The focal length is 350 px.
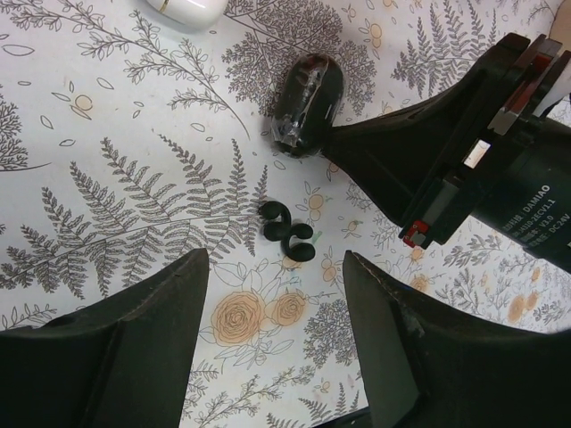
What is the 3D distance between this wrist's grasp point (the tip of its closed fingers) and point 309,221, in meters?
0.110

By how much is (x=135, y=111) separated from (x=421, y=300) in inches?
6.51

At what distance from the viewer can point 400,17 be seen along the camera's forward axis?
10.36 inches

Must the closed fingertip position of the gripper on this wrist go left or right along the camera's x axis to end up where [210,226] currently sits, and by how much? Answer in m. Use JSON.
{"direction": "left", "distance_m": 0.041}

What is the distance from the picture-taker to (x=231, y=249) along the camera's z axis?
228 mm

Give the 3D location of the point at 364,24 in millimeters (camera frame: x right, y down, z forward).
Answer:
(61, -138, 248)

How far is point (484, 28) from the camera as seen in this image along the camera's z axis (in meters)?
0.315

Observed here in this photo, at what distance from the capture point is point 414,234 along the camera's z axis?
0.625 ft

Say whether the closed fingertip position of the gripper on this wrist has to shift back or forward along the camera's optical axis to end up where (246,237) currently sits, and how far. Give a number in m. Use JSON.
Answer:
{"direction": "forward", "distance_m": 0.083}

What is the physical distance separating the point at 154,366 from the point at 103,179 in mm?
126

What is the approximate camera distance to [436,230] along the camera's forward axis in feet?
0.594

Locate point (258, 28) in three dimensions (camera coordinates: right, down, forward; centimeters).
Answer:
(-1.2, -11.4, 20.9)

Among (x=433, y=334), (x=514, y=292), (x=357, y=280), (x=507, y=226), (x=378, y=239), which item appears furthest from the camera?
(x=514, y=292)

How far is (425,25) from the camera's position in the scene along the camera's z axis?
278 mm

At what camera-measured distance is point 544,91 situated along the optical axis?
13.0cm

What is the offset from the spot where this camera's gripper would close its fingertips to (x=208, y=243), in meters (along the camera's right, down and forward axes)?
(-0.043, -0.001, 0.070)

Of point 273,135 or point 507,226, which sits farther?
point 273,135

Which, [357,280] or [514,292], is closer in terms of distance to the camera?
[357,280]

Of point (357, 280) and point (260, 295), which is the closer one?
point (357, 280)

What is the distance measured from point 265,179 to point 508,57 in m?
0.142

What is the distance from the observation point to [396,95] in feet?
0.907

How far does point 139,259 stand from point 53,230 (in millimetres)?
46

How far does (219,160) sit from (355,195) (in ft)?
0.377

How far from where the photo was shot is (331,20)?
23.3 centimetres

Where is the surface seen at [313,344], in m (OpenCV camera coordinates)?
(0.028, 0.103, 0.282)

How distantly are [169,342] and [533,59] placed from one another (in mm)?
173

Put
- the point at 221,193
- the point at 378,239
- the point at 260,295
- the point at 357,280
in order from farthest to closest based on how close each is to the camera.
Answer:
1. the point at 378,239
2. the point at 260,295
3. the point at 221,193
4. the point at 357,280
